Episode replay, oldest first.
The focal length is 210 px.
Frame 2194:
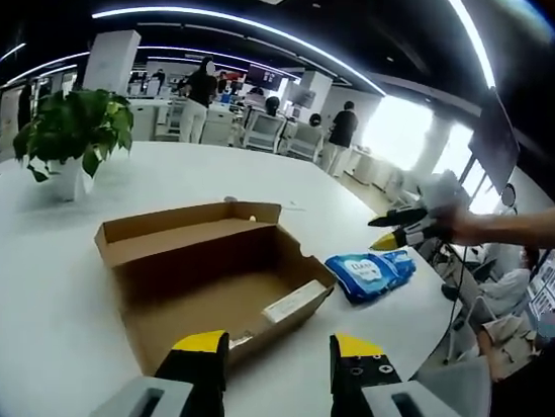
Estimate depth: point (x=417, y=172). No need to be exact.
3.77 metres
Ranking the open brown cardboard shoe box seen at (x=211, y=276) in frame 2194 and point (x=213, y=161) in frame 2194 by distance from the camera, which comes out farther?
point (x=213, y=161) in frame 2194
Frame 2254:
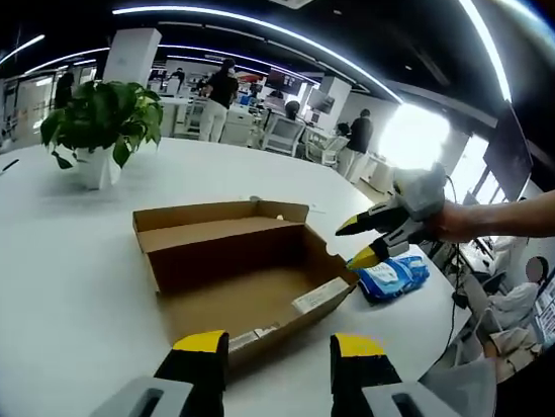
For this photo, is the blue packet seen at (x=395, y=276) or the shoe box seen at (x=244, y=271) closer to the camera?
the shoe box
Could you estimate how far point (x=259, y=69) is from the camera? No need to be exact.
5.32 metres
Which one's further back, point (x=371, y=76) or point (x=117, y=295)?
point (x=371, y=76)
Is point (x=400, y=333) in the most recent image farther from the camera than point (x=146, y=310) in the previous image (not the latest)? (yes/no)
yes
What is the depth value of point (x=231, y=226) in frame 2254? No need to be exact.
0.38 metres
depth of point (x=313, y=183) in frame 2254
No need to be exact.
0.95 metres
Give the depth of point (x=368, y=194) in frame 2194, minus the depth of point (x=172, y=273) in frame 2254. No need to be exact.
3.45 metres
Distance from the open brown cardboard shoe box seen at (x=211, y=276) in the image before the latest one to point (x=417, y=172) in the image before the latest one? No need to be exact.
4.68 metres
